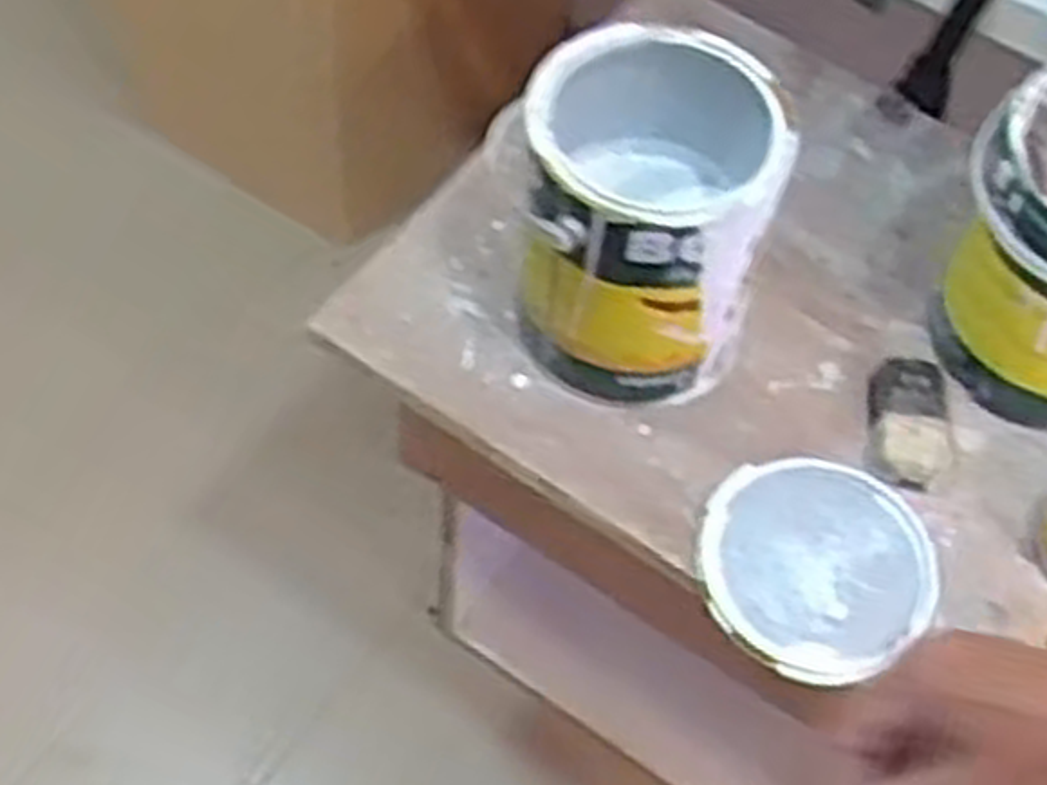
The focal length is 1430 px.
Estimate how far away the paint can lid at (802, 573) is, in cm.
96.2
